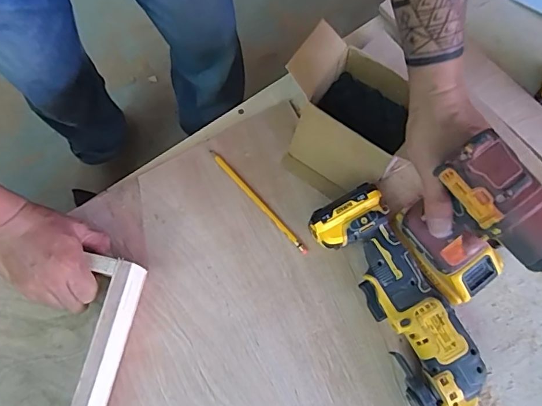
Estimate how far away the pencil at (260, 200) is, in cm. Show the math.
Edges: (210, 151), (306, 252)
Physical size across the view ≈ 17.7 cm
Size in the image = √((306 - 210)² + (252 - 151)²) = 139 px
Focal length ≈ 440 px
Depth = focal length × physical size / size in the image = 440 × 17.7 / 139 = 56.0 cm
